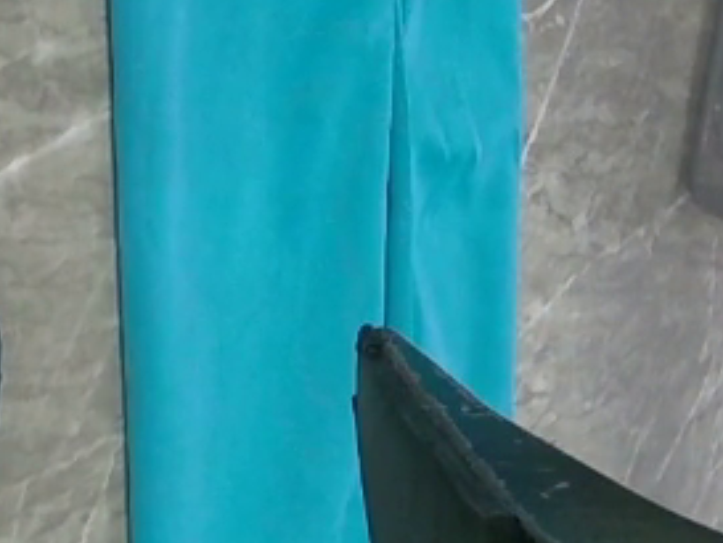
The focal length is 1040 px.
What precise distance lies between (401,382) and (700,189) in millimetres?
551

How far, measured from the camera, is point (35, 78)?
29.3 centimetres

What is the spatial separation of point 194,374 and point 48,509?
0.212ft

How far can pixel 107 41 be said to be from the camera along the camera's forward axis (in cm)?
31.0

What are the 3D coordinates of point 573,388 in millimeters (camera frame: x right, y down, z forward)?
(112, 62, 582)

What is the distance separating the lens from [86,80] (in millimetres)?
306

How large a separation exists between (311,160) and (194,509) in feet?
0.42

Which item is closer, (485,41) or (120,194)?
(120,194)

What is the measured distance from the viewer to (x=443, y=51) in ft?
1.39

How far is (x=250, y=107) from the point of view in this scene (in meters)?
0.34

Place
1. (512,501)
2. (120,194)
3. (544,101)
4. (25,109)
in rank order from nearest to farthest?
(512,501) < (25,109) < (120,194) < (544,101)

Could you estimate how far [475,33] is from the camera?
435 millimetres

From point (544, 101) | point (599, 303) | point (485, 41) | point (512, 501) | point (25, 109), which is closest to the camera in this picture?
point (512, 501)

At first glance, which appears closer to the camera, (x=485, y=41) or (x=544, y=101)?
(x=485, y=41)

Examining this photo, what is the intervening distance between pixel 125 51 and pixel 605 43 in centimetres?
30.9

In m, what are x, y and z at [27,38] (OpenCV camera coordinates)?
(-0.097, -0.068, 0.288)

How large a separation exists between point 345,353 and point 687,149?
324mm

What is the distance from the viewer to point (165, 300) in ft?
1.10

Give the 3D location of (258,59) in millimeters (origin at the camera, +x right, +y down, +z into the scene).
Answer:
(-34, -70, 338)

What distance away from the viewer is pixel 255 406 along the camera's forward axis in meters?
0.37

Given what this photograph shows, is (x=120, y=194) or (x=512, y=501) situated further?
(x=120, y=194)

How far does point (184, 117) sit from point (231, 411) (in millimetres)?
107

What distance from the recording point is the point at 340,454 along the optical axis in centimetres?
41.3
